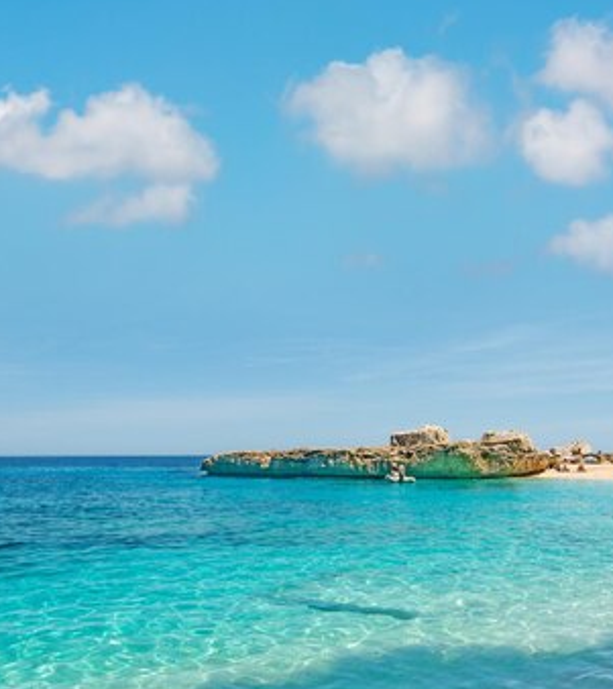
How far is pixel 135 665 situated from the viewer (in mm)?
16097

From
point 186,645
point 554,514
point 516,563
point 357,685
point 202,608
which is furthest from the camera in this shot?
point 554,514

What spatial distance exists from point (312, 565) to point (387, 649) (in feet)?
39.9

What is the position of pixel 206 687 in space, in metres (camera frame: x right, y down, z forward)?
(-1.51, 5.19, 14.61)

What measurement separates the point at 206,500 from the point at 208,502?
2.58m

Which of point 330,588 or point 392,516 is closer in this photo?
point 330,588

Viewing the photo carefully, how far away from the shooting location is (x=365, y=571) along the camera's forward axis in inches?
1063

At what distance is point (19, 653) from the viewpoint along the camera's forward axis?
17197 mm

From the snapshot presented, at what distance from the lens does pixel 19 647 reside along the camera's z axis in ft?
58.2

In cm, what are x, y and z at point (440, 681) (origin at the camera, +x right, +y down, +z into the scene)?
(205, 507, 1441)

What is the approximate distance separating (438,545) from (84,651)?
62.9 ft

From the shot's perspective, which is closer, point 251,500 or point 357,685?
point 357,685

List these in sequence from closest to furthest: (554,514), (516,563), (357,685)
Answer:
(357,685), (516,563), (554,514)

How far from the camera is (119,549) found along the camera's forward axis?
115 ft

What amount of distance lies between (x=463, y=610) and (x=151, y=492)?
2523 inches

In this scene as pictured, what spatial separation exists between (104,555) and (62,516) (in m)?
21.4

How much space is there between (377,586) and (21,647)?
9.60m

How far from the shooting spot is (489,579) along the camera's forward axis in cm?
2452

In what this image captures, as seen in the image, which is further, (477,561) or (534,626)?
(477,561)

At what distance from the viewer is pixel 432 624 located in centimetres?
1864

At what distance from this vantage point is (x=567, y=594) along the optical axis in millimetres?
21864

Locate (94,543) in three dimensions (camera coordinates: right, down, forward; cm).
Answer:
(-837, 779, 3744)

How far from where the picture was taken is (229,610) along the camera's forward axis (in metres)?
21.0
